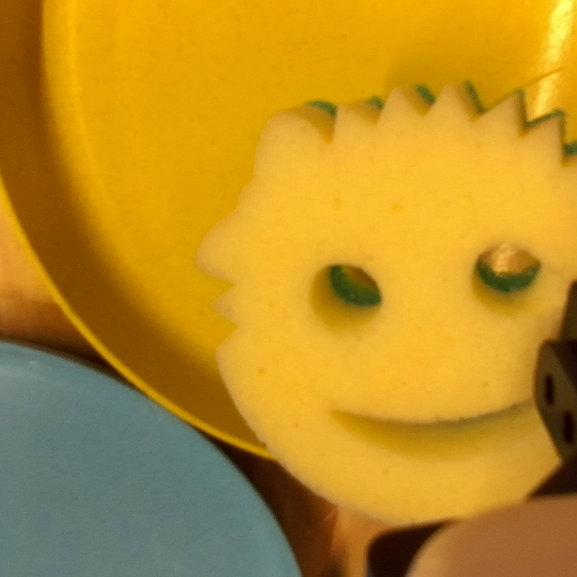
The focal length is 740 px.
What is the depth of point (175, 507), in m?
0.278
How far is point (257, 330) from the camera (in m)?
0.160
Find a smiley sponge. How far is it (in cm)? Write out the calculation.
Position in the image: (420, 224)
Endpoints: (308, 484), (517, 94)
Size in pixels = sqrt((517 - 308)^2 + (484 - 94)^2) = 442 px
Real size: about 9.4 cm
Depth = focal length * real size / size in pixels = 740 * 9.4 / 442 = 15.7 cm
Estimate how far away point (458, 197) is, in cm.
14.5
